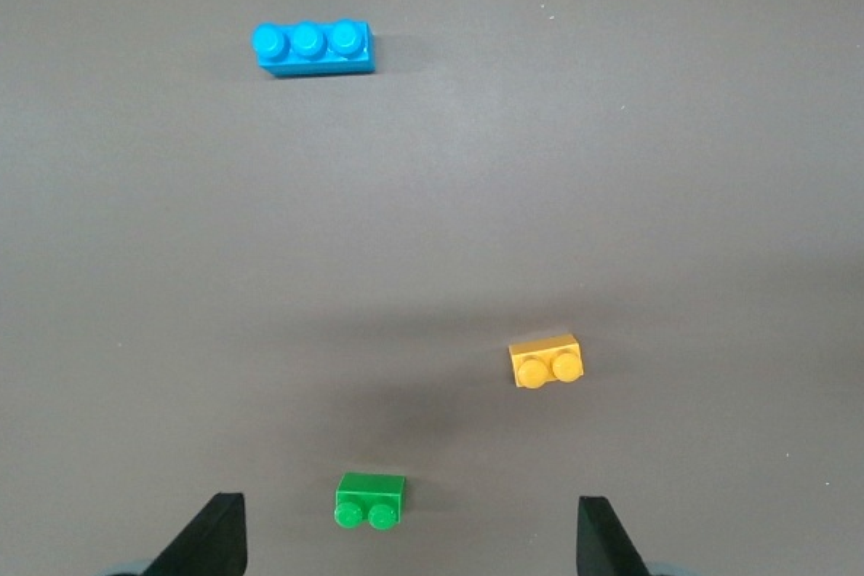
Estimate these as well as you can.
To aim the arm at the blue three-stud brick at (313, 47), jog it 103 mm to the left and 240 mm up.
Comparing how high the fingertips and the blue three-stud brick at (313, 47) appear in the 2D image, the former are lower.
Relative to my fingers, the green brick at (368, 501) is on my left.
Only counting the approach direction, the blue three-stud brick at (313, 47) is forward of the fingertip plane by 320 mm.
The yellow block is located 358 mm from the end effector's fingertips.
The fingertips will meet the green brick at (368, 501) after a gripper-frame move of 68 mm to the left, 167 mm down and 362 mm forward.
